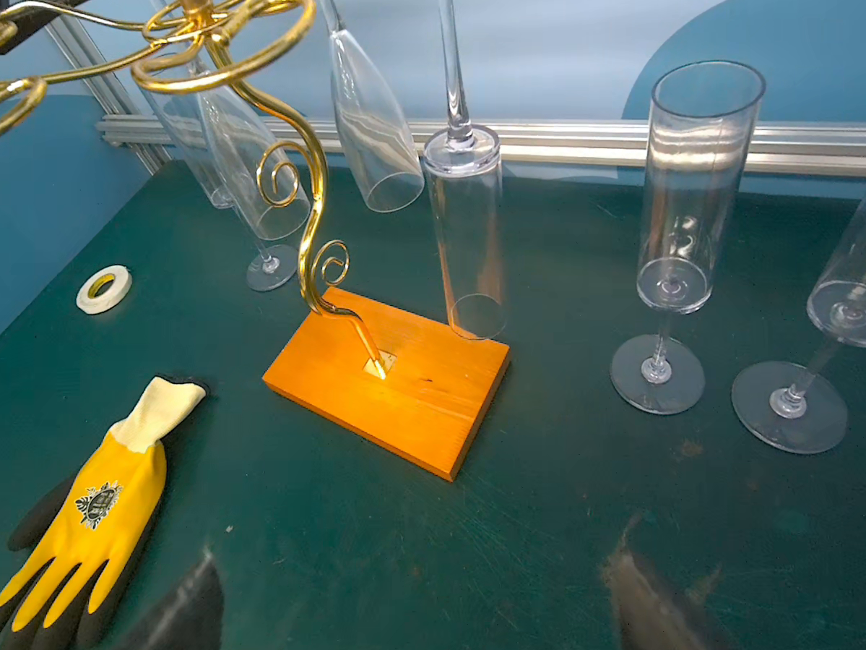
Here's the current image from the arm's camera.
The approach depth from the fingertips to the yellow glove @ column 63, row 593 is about 19.1 cm.
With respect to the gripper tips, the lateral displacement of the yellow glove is 27.9 cm to the left.
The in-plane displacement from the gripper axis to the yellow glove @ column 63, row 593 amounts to 27.9 cm to the left and 27.9 cm down.
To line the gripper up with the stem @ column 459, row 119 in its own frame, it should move 2.7 cm to the right and 5.5 cm up.
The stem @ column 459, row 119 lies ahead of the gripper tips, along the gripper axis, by 22.2 cm.
